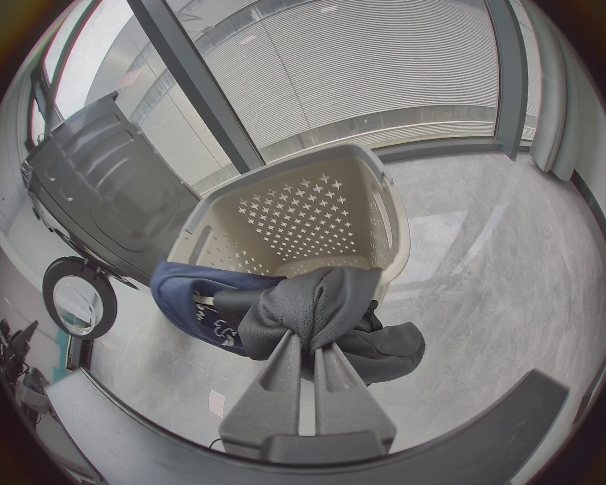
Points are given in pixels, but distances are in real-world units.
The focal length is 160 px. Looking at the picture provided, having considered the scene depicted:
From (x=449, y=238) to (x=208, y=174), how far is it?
4.248ft

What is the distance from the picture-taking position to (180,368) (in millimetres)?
482

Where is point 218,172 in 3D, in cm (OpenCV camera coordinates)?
(-55.6, -45.7, 94.7)

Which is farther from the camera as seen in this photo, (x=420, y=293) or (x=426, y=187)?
(x=426, y=187)

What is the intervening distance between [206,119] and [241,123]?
20.3cm

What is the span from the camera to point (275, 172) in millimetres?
309

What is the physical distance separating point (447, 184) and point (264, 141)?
2.985ft

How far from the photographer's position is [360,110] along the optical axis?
0.623m

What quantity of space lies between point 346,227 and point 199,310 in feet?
1.167

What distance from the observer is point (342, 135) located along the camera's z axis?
740mm

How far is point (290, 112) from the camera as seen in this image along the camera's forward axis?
2.167 feet

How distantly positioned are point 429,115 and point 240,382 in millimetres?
1380

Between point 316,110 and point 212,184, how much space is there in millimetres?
827

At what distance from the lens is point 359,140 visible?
29.51 inches

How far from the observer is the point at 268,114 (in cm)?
66.7

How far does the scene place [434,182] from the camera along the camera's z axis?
1.860 ft

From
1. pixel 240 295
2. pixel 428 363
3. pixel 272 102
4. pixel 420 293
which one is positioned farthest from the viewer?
pixel 272 102

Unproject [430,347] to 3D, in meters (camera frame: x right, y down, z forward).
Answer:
(0.308, 0.255, 0.291)

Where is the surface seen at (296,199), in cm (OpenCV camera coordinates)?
(-1.6, -9.4, 35.8)

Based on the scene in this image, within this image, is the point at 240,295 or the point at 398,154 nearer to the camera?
the point at 240,295

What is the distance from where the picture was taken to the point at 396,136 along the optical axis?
69.6 centimetres

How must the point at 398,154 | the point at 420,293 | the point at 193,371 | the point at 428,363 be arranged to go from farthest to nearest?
the point at 398,154 > the point at 193,371 > the point at 420,293 > the point at 428,363

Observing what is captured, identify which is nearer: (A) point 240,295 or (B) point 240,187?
(A) point 240,295
